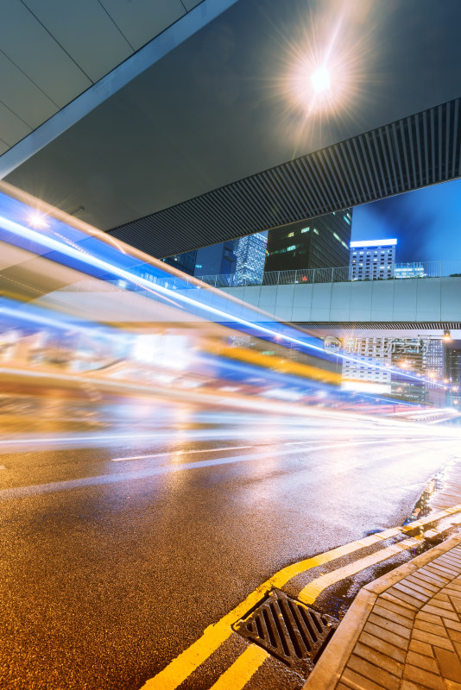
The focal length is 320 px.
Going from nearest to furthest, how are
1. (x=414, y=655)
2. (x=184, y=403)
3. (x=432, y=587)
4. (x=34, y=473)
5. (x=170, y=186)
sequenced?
(x=414, y=655) < (x=432, y=587) < (x=34, y=473) < (x=170, y=186) < (x=184, y=403)

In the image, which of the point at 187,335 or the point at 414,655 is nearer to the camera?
the point at 414,655

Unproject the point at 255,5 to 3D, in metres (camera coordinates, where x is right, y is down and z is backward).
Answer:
(0.45, -6.05, -5.62)

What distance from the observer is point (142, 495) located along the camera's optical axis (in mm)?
4902

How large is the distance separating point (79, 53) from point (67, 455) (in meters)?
7.91

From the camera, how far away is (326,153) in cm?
918

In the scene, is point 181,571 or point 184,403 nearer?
point 181,571

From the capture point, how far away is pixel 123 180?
1038cm

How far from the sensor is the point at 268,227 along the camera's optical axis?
47.3 feet

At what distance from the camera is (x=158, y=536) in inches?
144

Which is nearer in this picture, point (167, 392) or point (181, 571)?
point (181, 571)

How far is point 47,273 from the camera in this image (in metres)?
20.9

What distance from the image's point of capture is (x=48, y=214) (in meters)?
12.8

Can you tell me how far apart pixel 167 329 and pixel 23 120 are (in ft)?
77.1

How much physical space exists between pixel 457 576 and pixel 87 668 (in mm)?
3329

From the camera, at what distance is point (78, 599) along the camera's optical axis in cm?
249

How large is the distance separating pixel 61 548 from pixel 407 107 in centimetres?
1031

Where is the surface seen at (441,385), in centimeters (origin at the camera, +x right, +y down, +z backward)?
(4147, 806, -6200)

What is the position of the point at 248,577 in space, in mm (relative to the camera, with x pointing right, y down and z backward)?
(170, 2232, -3027)

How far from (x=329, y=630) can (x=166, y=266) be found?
28.7m

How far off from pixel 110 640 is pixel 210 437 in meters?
8.85

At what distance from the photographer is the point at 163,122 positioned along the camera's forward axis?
8008mm

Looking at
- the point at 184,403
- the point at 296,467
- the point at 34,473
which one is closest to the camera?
the point at 34,473
